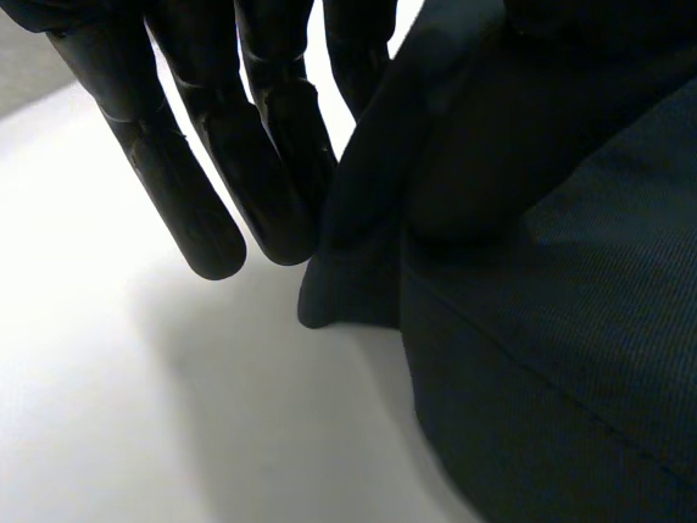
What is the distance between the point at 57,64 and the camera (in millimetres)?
532

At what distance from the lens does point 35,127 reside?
17.61 inches

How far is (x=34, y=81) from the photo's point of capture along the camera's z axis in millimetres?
524

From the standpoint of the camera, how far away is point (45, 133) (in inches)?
16.59
